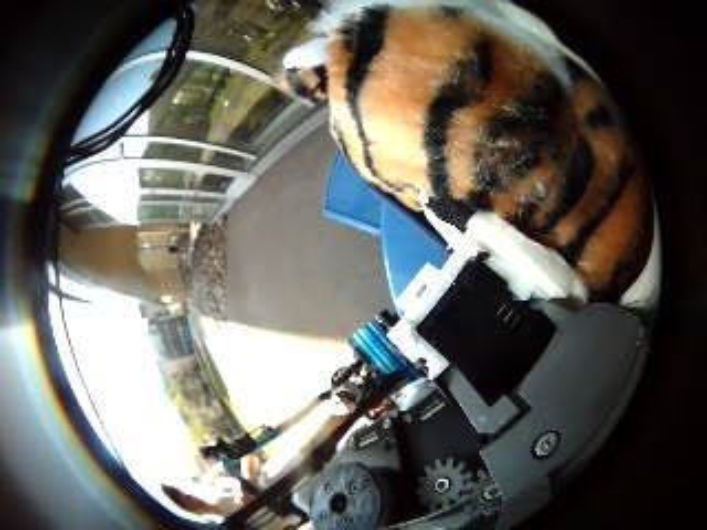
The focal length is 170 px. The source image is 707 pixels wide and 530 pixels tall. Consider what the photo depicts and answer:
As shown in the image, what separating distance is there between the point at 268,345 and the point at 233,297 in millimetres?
1655

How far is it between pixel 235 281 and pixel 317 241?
2617 millimetres

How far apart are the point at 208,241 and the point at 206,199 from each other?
1976 millimetres

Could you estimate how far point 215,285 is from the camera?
3.883 m

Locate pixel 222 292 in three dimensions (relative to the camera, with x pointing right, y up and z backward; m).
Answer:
(-3.462, -0.848, -3.725)

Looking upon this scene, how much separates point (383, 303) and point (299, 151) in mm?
1897

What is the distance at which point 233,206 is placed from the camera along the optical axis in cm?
300.9

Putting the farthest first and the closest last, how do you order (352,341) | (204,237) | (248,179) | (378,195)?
(204,237) → (248,179) → (352,341) → (378,195)

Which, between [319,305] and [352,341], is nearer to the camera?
[352,341]

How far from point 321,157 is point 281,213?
0.830 m

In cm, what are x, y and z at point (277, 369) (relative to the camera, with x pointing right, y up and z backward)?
(-124.6, -181.6, -233.9)

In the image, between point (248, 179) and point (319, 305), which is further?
point (248, 179)

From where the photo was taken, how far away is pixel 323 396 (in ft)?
2.249

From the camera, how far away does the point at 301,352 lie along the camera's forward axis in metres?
1.893

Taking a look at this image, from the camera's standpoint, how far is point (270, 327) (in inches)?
90.26

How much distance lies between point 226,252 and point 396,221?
423.0 centimetres

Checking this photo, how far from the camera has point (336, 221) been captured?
1.468 meters

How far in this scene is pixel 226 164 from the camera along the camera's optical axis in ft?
6.120

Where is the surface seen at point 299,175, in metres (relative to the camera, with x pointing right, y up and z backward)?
(-0.597, 0.963, -1.726)

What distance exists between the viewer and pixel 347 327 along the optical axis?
1.471 meters

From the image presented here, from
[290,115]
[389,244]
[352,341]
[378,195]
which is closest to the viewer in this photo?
[378,195]

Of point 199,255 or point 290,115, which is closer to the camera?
point 290,115

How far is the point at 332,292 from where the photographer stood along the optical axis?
5.089 feet
